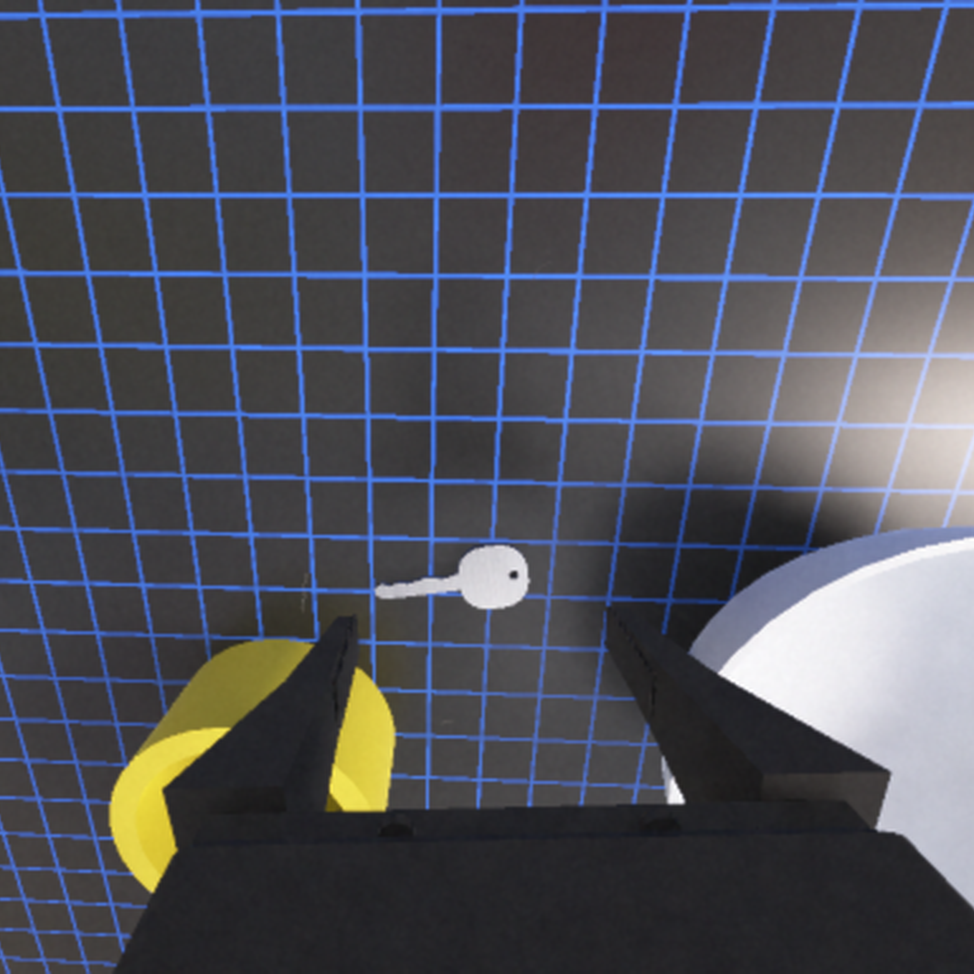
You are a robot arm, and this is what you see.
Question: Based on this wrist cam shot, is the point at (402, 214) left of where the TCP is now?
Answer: yes

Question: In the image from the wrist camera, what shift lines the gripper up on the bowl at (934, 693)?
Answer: right: 181 mm, down: 58 mm

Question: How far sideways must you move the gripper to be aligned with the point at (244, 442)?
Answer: left: 81 mm

